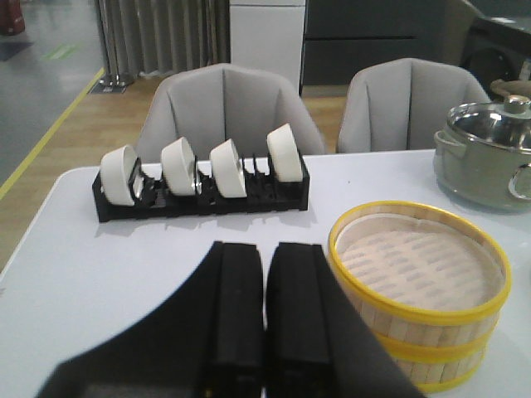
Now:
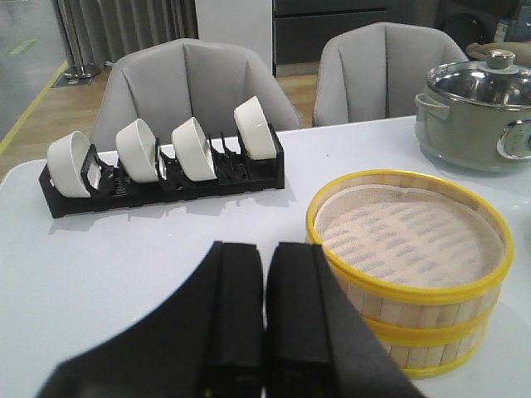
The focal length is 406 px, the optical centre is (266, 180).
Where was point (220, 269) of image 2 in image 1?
on the gripper
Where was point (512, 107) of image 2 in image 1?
[524, 150]
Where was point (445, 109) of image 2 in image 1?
[462, 148]
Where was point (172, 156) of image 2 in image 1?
[208, 173]
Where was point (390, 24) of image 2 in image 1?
[416, 60]
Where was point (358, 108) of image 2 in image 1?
[381, 138]
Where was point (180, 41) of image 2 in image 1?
[220, 65]
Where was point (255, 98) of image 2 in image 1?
[287, 125]
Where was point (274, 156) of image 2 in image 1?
[300, 180]
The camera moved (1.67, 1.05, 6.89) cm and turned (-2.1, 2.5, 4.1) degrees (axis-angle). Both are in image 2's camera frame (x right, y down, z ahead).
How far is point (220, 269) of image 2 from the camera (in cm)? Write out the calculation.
In image 1: it moves with the camera, so can't triangulate
Estimated depth ≈ 9.7 cm
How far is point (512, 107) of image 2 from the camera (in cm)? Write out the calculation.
In image 1: (524, 150)
Lens distortion: small
Without the rotation = (524, 150) rotated by (2.1, -2.5, -4.1) degrees = (498, 119)
Disparity in x = 498 - 512 = -14 px
Pixels from centre = 498 - 266 = 232 px
Depth = (focal length · move right - pixels from centre · move ahead) / disparity = (406 · 1.67 - 232 · 6.89) / (-14) = (678.02 - 1598.48) / (-14) = -920.46 / (-14) = 65.7 cm
